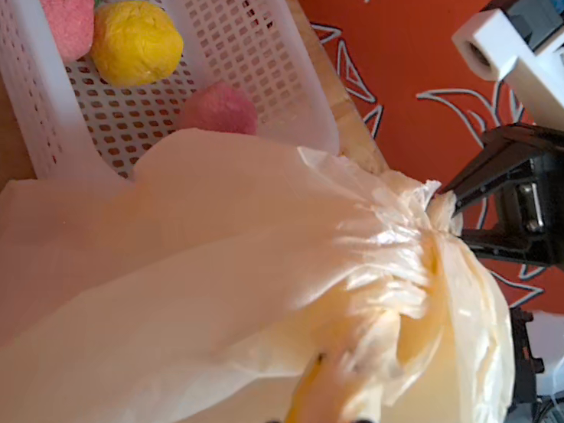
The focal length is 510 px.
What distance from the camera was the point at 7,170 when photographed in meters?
0.346

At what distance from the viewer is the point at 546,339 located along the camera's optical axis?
1.664 ft

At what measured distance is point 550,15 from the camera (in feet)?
0.821

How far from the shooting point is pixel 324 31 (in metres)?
0.831

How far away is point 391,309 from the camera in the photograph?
0.410 ft

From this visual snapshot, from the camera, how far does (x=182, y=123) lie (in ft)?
1.413

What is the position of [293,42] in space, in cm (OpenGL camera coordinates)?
(1.2, 15.1, -47.2)

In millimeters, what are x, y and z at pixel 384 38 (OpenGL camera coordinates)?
(165, 260, -787)

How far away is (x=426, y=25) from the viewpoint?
2.458ft

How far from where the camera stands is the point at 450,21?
0.730 m

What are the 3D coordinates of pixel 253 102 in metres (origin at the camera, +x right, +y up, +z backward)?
(-0.025, 0.101, -0.492)

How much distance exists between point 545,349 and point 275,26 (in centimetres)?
39.4

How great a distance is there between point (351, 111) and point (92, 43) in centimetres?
43.5

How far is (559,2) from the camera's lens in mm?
254
